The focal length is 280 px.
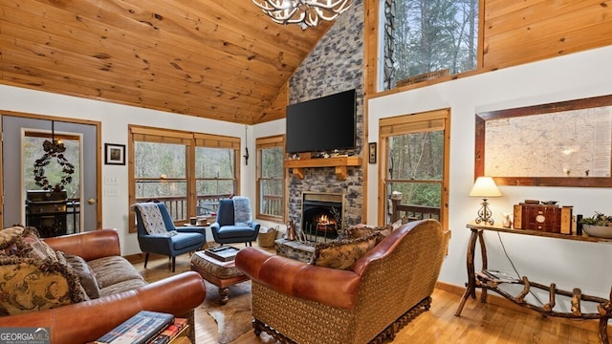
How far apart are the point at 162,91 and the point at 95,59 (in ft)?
3.35

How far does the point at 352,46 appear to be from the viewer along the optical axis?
183 inches

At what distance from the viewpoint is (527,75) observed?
9.76 ft

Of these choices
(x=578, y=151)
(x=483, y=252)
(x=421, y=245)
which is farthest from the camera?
(x=483, y=252)

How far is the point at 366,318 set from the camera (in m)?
1.89

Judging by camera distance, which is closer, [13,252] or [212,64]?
[13,252]

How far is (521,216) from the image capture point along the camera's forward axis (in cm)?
274

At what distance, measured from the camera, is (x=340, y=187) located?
4766 mm

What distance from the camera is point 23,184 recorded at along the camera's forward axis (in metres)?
3.80

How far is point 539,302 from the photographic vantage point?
2850 millimetres

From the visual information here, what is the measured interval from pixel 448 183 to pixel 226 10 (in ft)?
12.6

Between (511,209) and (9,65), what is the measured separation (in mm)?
6174

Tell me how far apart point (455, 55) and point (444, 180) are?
1670 mm

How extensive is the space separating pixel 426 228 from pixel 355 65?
3213 mm

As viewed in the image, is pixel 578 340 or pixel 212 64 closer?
pixel 578 340

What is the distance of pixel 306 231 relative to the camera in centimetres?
527

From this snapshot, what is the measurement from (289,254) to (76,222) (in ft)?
10.5

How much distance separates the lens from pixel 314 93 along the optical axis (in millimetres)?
5234

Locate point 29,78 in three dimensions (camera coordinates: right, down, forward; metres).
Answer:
(-3.66, -1.23, 3.73)

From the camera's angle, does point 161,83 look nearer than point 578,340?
No

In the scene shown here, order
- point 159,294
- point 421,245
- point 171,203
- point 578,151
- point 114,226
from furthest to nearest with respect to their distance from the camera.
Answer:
point 171,203 > point 114,226 > point 578,151 > point 421,245 > point 159,294

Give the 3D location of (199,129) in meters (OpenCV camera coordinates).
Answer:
(-2.12, -0.84, 5.61)

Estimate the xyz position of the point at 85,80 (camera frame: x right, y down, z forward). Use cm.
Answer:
(-317, -131, 406)
